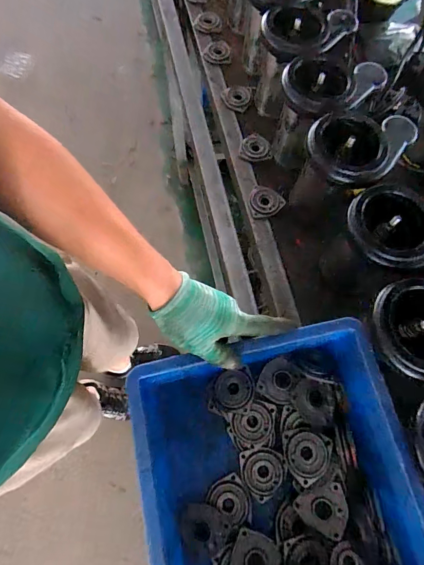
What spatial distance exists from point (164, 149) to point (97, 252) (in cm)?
147.9

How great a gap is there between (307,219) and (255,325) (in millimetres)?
313

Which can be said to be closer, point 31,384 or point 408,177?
point 31,384

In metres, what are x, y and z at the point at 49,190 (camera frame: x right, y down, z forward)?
(-0.158, -0.091, 0.341)

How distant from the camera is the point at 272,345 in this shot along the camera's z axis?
0.437 m

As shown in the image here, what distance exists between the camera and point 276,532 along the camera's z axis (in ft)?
1.590

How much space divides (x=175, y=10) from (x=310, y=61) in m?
0.486

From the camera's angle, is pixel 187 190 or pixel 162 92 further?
pixel 162 92

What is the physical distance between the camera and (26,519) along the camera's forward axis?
1.227 m

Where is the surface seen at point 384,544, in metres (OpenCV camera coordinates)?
(0.208, 0.313, 0.451)

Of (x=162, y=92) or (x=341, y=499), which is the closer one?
(x=341, y=499)

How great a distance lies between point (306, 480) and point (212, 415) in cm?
14.8

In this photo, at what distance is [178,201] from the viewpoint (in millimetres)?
1580

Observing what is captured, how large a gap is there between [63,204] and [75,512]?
4.096ft

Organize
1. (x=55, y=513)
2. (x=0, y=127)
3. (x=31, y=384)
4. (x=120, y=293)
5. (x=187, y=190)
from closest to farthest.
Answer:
(x=0, y=127) < (x=31, y=384) < (x=120, y=293) < (x=55, y=513) < (x=187, y=190)

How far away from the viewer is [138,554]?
1172mm

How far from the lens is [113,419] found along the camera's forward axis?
4.093 feet

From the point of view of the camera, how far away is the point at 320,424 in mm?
491

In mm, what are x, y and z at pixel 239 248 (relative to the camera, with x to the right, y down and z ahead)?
(50, -65, 645)

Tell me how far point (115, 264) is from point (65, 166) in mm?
110

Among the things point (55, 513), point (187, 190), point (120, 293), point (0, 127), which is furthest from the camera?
point (187, 190)

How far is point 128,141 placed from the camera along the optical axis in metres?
1.851

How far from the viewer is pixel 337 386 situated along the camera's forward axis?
491 mm
